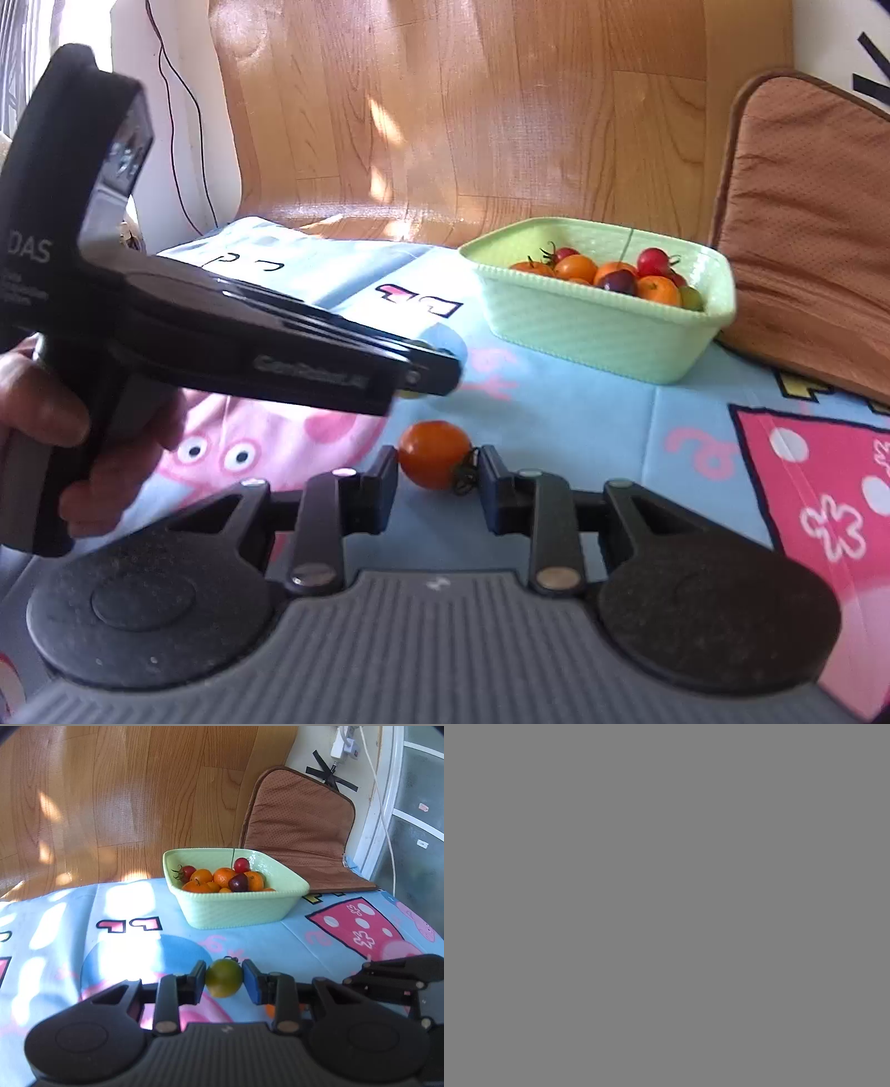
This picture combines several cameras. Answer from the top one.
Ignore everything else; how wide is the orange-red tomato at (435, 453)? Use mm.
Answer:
23 mm
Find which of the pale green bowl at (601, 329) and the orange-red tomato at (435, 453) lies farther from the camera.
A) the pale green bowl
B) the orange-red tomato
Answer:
A
